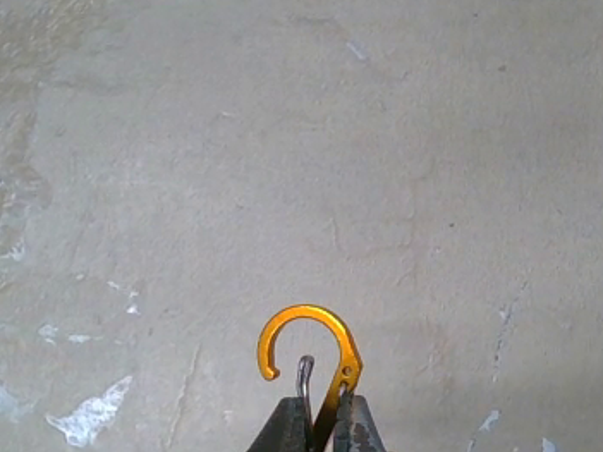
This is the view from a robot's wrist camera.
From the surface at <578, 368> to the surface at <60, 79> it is 21.2cm.
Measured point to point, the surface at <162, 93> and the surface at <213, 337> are 9.1cm apart.
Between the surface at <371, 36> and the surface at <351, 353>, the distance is 14.7cm.
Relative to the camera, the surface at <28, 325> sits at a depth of 23.8cm.
